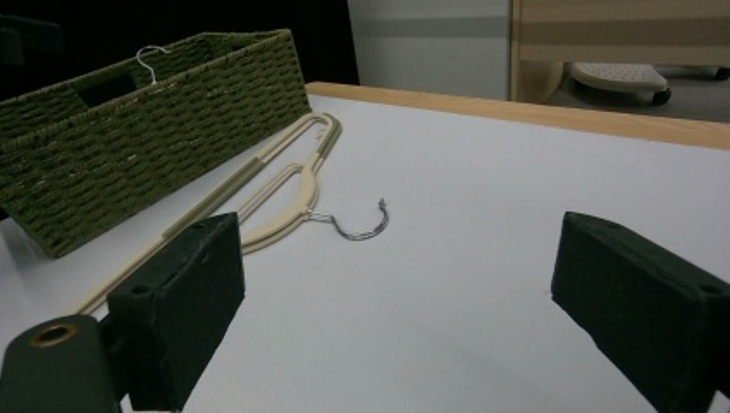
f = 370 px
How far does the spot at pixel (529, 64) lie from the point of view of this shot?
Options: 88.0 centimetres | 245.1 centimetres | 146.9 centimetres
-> 146.9 centimetres
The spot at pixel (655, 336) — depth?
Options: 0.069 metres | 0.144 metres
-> 0.069 metres
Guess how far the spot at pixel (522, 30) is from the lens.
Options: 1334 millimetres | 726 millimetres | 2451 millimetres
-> 1334 millimetres
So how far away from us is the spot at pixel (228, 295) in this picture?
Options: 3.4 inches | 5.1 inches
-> 3.4 inches
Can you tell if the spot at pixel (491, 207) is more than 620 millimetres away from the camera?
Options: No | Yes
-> No
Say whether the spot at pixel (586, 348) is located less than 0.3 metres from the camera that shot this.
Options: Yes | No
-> Yes
